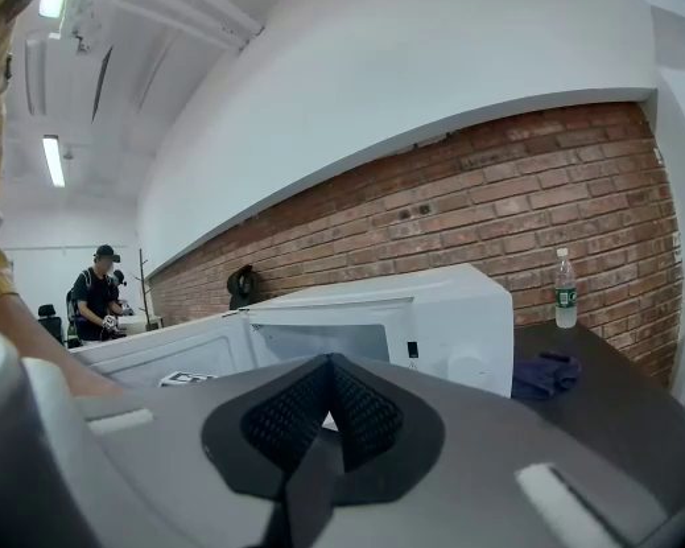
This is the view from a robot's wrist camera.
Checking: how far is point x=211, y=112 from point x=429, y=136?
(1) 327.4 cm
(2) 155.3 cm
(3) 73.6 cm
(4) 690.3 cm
2
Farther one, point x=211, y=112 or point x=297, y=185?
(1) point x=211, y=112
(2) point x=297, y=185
1
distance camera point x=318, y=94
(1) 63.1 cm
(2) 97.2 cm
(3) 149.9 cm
1
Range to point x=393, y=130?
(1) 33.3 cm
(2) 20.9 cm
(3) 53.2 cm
3
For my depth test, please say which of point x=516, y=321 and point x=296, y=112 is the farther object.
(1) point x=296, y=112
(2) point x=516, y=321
1
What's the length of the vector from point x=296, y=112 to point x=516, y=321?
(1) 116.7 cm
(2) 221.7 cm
1
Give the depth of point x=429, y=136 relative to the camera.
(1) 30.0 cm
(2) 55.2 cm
2
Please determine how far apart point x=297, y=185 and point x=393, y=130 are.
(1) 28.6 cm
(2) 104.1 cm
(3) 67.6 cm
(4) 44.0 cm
4
